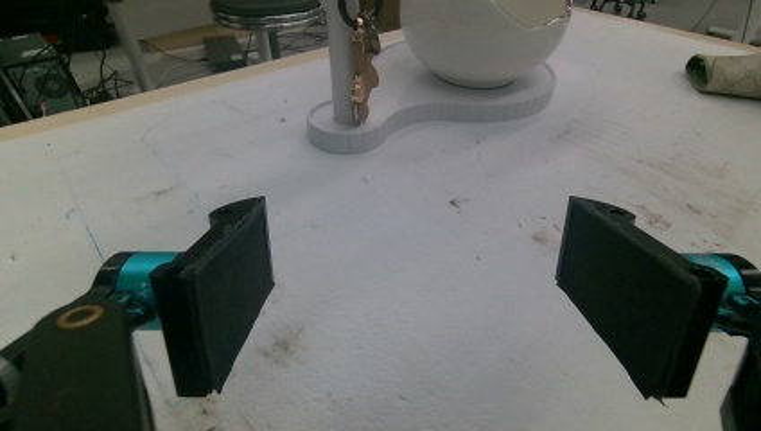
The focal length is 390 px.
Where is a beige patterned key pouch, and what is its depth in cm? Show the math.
Position in the image: (720, 74)
Opposite edges: (723, 56), (723, 94)
Size in pixels = 94 - 56 = 38 px
Real size ~ 3.5 cm
Distance from the camera = focal length * real size / size in pixels = 390 * 3.5 / 38 = 35.9 cm
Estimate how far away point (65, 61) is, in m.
1.25
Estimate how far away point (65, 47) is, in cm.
206.6
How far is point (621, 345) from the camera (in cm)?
8.2
